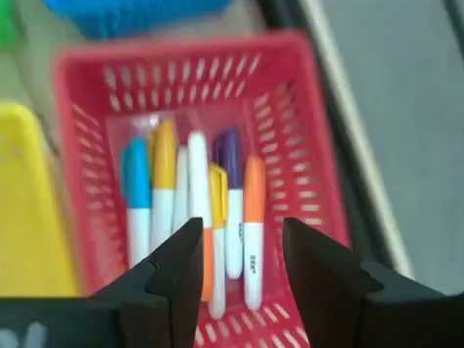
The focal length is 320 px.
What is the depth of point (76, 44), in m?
0.179
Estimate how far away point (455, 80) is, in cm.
110.6
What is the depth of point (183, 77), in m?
0.155
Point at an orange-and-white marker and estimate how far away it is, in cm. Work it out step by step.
Pixel: (255, 173)
Edges: (251, 309), (255, 156)
Size in pixels = sqrt((255 - 251)^2 + (309 - 156)^2) = 153 px
Physical size ≈ 8.7 cm
Distance from the camera = focal length * physical size / size in pixels = 320 * 8.7 / 153 = 18.2 cm
